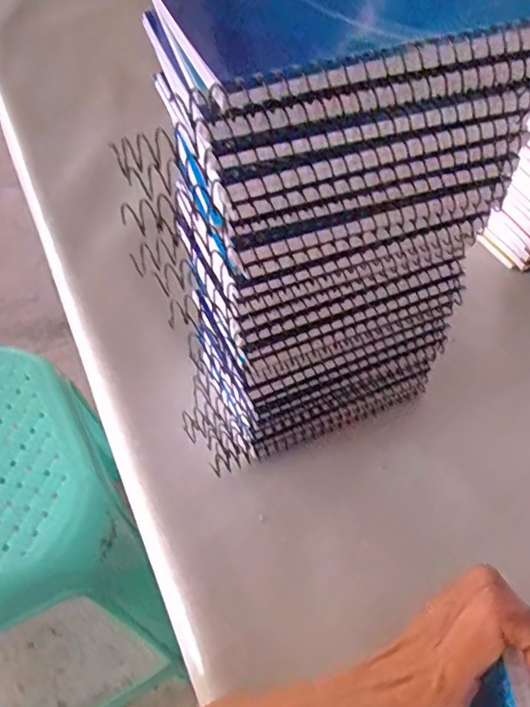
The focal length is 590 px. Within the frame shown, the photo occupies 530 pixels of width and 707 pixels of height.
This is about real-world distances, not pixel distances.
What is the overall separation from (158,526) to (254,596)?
0.069 metres

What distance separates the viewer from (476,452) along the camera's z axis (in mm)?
377

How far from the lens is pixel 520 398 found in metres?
0.404

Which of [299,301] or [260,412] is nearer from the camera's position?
[299,301]

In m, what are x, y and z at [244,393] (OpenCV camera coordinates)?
(-0.011, 0.022, 0.321)

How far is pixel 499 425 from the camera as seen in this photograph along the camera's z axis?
0.391m

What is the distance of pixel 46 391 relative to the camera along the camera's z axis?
0.685 meters

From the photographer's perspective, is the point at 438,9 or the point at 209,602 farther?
the point at 209,602

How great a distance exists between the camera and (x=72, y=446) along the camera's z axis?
63.9cm

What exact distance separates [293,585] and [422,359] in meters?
0.154

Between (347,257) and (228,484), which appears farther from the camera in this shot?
(228,484)

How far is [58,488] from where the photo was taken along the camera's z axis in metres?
0.613

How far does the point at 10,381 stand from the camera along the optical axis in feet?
2.254

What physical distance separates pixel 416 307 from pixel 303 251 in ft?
0.329

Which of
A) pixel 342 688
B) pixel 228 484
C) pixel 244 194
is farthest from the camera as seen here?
pixel 228 484

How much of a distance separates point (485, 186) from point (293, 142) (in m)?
0.102

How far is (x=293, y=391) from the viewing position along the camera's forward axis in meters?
0.333

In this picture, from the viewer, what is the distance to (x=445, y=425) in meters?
0.383

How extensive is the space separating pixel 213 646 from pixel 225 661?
0.010m

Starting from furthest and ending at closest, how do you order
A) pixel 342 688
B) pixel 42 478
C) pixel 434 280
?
pixel 42 478, pixel 434 280, pixel 342 688

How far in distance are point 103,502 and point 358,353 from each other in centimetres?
40.1

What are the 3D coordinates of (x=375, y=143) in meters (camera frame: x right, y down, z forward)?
(0.040, -0.077, 0.214)

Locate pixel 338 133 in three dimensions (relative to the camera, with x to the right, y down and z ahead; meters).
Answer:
(0.026, -0.077, 0.204)
